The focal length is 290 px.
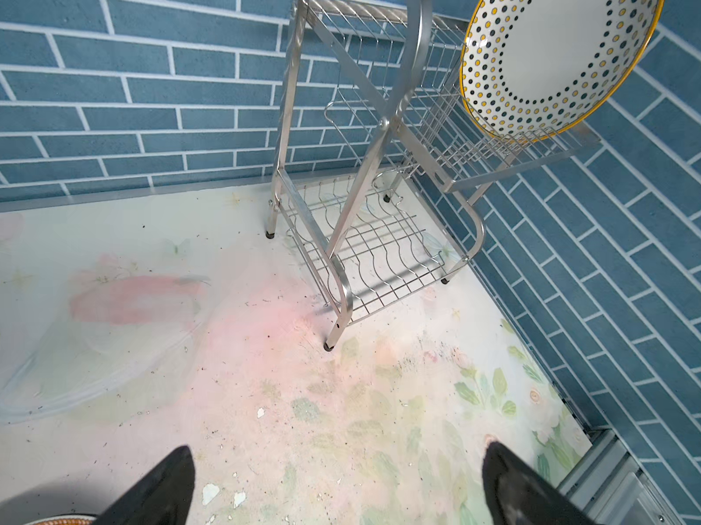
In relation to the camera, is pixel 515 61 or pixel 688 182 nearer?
pixel 515 61

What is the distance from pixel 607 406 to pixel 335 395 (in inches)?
21.64

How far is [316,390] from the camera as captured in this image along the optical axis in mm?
430

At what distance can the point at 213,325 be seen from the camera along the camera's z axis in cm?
42.7

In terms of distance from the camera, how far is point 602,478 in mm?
520

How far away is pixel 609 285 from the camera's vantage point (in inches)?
21.29

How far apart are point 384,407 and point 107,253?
18.72 inches

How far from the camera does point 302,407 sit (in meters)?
0.411

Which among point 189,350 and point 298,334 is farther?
point 298,334

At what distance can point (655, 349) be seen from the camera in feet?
1.662

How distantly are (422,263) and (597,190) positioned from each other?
0.312 metres

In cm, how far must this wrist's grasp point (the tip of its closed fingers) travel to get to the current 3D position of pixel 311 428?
35.4

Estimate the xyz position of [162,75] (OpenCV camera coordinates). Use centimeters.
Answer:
(-26.3, -24.3, 41.5)

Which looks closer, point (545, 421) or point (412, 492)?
point (412, 492)

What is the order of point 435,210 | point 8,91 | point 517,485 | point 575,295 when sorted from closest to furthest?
point 517,485 < point 8,91 < point 575,295 < point 435,210

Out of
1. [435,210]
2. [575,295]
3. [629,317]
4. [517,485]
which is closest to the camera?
[517,485]

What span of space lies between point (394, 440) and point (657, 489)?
53.1 cm

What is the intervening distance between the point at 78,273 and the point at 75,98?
21.9 centimetres

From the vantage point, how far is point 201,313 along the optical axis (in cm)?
43.1

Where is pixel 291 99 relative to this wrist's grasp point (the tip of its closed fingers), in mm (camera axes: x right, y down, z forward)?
(-58, -213, 220)

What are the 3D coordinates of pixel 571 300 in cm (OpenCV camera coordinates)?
(43.2, 7.2, 59.6)

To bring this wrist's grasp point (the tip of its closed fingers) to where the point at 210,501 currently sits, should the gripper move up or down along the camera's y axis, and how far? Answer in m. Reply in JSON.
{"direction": "down", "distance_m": 0.207}

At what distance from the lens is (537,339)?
0.667 m

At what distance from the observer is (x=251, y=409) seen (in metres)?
0.388

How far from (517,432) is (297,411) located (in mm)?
391

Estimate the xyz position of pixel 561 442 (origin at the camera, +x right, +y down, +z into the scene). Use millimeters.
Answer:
(380, 306, 532)

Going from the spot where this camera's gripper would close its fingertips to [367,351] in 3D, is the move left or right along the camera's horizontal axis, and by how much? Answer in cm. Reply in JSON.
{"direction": "right", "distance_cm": 3.0}
